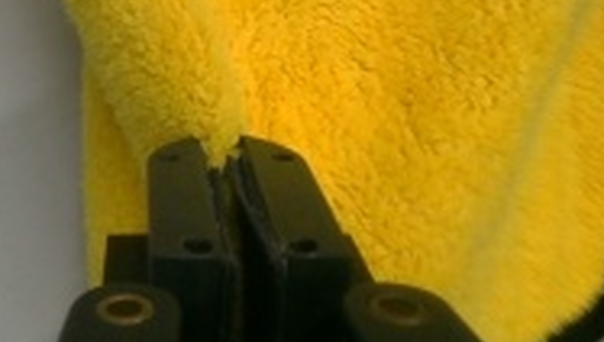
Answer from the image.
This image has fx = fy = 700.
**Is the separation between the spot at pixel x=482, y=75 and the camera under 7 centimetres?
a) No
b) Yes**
a) No

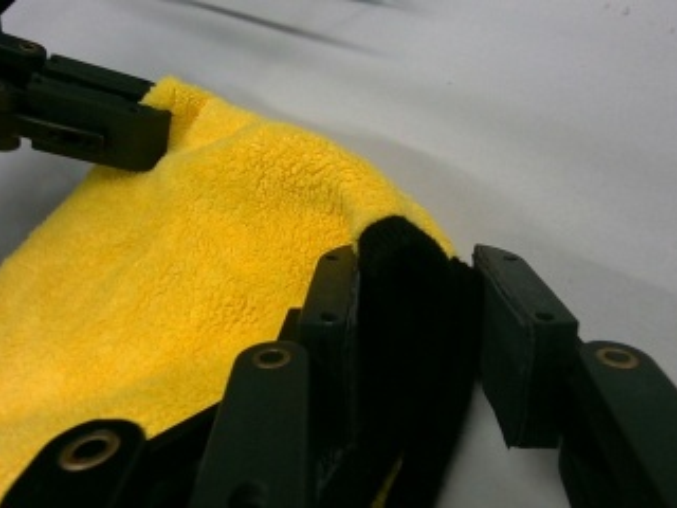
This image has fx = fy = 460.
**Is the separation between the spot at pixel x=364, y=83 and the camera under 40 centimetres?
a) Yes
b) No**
a) Yes

